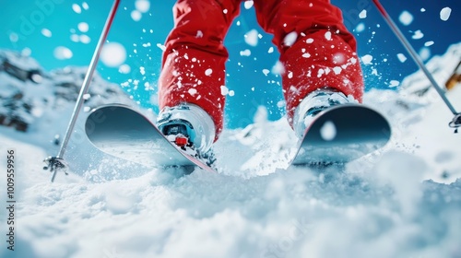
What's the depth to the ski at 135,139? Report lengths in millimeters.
about 479 millimeters

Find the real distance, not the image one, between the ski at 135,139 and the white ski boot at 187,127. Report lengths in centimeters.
about 12.2 centimeters

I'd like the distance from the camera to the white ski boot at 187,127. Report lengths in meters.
about 0.582 meters

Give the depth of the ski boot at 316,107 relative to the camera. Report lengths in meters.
about 0.503 meters

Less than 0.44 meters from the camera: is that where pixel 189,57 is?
no

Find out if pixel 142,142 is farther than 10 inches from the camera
yes

